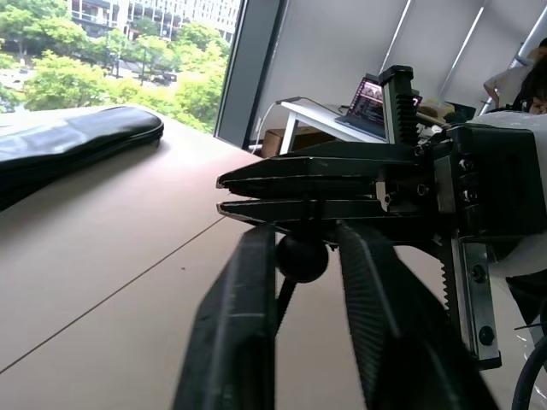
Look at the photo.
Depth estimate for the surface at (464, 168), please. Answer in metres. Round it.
0.12 m
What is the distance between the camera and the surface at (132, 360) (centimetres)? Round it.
23 cm
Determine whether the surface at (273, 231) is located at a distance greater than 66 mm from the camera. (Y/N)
Y
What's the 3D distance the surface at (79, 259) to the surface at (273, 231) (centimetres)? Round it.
26 cm
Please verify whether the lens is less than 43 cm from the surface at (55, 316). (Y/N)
Y
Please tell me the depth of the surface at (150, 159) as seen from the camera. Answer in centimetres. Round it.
52 cm
